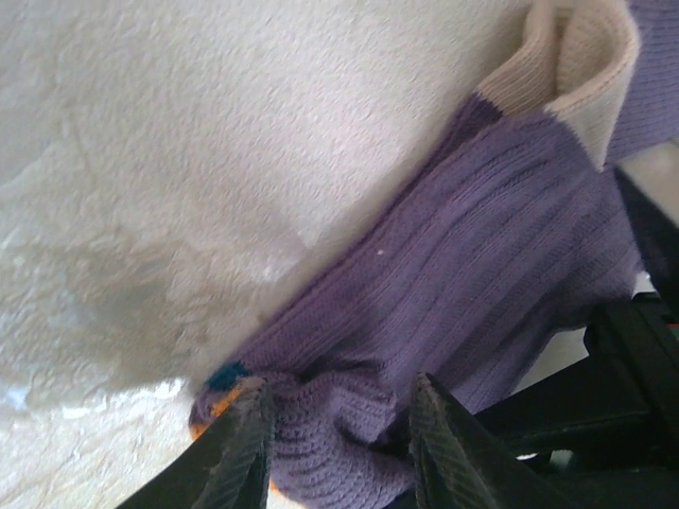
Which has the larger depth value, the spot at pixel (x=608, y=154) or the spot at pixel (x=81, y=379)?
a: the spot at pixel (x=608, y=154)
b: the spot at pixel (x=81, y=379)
a: the spot at pixel (x=608, y=154)
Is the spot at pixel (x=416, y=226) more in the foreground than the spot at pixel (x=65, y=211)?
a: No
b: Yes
a: No
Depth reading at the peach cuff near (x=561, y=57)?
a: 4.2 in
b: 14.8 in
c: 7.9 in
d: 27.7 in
a: 4.2 in
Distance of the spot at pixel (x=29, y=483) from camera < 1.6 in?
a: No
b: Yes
a: No
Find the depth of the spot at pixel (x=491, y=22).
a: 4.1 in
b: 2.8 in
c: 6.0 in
a: 4.1 in
